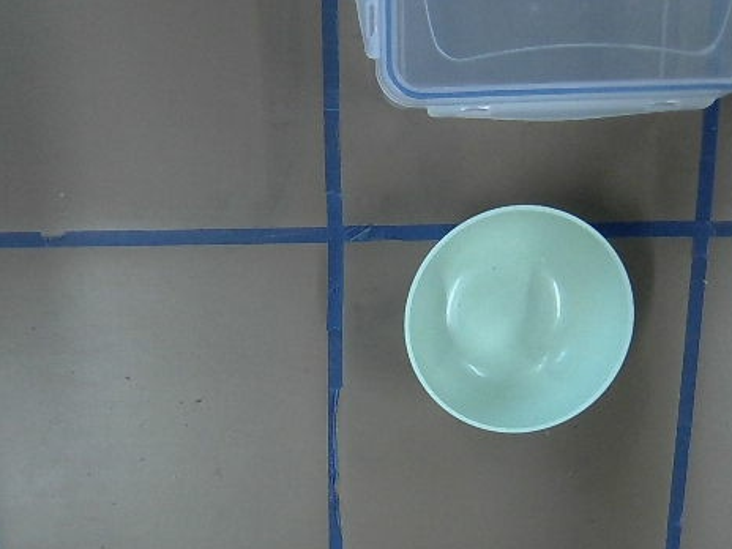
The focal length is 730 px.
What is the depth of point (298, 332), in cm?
48.5
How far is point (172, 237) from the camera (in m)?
0.473
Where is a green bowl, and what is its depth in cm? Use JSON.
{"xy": [521, 309], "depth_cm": 47.6}
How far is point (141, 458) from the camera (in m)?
0.503
